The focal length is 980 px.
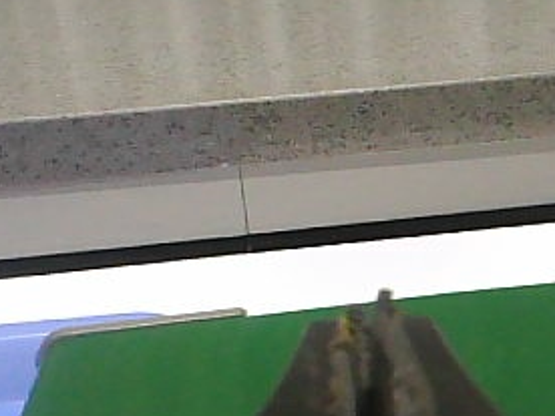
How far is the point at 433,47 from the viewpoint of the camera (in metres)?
0.61

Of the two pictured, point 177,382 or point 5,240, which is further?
point 5,240

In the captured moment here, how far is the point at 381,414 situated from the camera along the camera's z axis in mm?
106

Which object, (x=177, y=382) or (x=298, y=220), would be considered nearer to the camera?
(x=177, y=382)

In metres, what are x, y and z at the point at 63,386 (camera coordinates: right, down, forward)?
(-0.075, 0.063, 0.362)

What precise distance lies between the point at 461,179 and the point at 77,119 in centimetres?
22.3

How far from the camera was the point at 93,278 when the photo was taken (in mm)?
581

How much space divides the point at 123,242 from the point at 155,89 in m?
0.09

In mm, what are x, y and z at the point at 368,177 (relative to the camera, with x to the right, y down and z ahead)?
(54, -18, 580)

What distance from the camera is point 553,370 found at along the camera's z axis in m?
0.34

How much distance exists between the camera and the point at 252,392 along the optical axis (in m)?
0.34

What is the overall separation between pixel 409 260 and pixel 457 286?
0.04m

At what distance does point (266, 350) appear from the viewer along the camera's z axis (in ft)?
1.20

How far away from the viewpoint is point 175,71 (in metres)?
0.61

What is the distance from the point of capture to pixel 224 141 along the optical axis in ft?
1.83

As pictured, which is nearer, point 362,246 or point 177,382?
point 177,382

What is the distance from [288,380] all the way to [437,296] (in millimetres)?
294

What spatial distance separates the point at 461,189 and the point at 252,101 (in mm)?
139

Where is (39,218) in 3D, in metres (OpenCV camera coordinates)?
(-0.136, 0.005, 0.585)

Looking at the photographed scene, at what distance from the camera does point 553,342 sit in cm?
35.1

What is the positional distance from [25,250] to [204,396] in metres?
0.28
